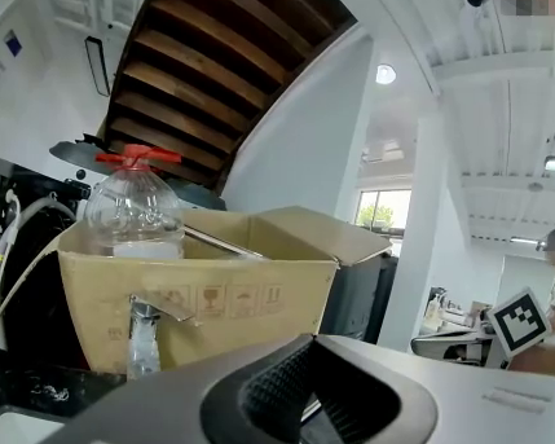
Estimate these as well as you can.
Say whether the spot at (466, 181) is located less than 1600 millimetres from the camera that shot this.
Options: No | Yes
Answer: No
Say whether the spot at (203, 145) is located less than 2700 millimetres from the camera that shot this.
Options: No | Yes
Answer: Yes
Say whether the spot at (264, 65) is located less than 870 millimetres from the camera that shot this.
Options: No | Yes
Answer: No
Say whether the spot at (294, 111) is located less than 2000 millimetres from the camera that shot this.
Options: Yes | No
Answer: Yes
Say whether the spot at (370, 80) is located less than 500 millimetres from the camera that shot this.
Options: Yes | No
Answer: No
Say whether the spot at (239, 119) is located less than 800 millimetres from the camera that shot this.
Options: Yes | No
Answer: No
